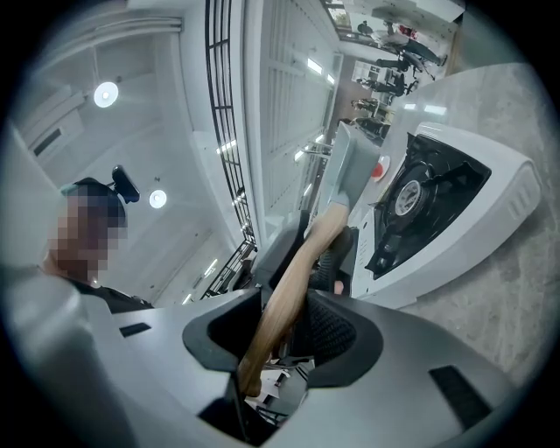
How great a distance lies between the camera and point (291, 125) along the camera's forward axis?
9.182ft

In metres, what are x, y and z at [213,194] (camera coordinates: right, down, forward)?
(-2.522, -1.085, 4.467)

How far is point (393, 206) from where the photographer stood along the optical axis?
204mm

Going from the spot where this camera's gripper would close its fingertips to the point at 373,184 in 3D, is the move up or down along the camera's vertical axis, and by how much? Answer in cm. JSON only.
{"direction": "up", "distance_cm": 26.1}

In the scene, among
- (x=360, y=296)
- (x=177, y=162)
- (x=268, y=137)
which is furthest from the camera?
(x=177, y=162)

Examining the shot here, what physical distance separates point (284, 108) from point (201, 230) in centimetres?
490.9

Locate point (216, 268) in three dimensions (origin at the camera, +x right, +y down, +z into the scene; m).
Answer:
(-3.441, 2.310, 6.369)

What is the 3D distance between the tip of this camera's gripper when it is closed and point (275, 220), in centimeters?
343.1

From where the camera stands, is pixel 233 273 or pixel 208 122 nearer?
pixel 208 122

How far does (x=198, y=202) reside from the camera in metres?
4.110

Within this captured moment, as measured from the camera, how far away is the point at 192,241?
4580mm

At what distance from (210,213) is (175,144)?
280.7 cm

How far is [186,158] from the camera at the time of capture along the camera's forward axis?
9.921ft

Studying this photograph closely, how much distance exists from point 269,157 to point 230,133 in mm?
905

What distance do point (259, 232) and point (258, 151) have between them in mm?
2406

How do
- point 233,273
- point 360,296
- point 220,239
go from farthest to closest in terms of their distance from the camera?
point 220,239, point 233,273, point 360,296

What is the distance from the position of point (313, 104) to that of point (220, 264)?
792.8 cm

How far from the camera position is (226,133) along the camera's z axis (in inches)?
87.39

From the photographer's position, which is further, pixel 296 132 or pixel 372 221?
pixel 296 132

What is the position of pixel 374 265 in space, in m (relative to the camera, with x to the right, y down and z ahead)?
(0.149, 0.066, 0.182)

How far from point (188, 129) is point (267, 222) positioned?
3343 mm

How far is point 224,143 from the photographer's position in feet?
7.946

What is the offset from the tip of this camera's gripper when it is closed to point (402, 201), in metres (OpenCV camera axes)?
(0.213, -0.092, 0.073)

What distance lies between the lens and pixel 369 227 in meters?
0.290

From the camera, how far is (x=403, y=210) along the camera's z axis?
0.167 metres

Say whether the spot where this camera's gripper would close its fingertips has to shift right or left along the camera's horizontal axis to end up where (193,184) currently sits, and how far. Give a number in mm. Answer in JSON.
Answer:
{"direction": "left", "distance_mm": 2778}
